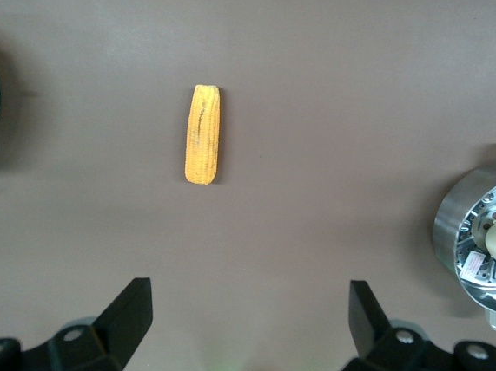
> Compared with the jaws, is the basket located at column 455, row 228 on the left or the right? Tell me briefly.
Right, judging by the image.
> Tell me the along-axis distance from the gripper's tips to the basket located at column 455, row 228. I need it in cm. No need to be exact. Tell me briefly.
Estimated 33 cm.
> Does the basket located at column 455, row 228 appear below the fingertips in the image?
No.
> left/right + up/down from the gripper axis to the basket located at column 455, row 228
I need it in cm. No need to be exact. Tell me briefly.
Shift 28 cm to the right and 7 cm down.
